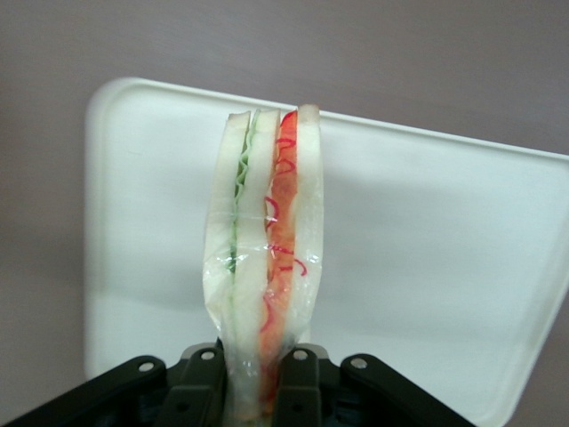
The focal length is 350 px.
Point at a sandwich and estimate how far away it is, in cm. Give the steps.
Position in the image: (265, 266)
Edges: (203, 260), (320, 269)
Apparent span = sqrt((320 - 203)^2 + (269 - 260)^2) = 117 px
Real span: about 4.5 cm
Distance = focal length * real span / apparent span = 350 * 4.5 / 117 = 13.5 cm
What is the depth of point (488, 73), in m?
0.243
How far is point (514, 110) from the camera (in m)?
0.250
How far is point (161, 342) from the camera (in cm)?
29.4
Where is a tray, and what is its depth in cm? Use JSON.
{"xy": [428, 249], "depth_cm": 27.8}
